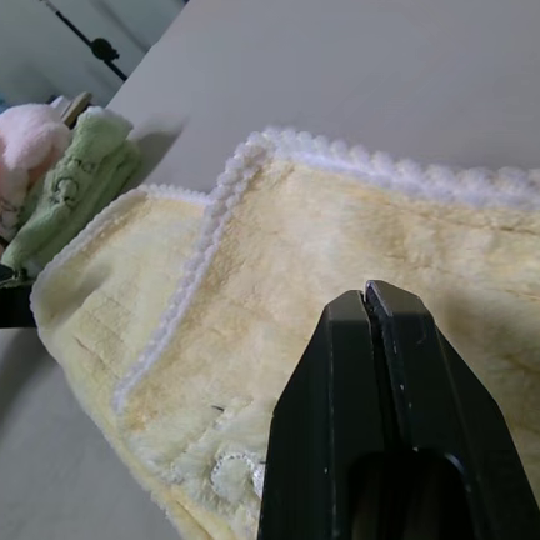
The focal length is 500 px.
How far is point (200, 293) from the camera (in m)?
0.16
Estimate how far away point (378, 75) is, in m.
0.24
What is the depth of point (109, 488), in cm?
18.8
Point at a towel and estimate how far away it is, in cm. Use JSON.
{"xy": [89, 176], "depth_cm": 36.9}
